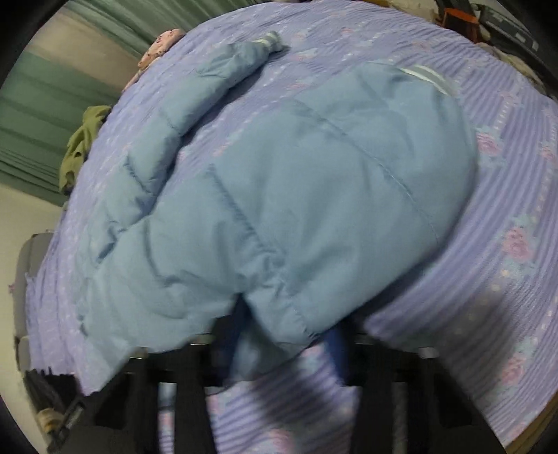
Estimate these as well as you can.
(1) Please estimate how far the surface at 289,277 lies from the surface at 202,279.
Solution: Roughly 49 mm
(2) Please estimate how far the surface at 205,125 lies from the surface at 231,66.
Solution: Roughly 70 mm
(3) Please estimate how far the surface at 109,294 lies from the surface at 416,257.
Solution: Roughly 207 mm
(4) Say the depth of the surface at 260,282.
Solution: Roughly 98 mm
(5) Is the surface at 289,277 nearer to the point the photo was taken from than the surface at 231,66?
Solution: Yes
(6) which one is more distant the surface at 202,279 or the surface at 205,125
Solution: The surface at 205,125
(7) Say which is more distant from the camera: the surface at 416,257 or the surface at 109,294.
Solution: The surface at 109,294
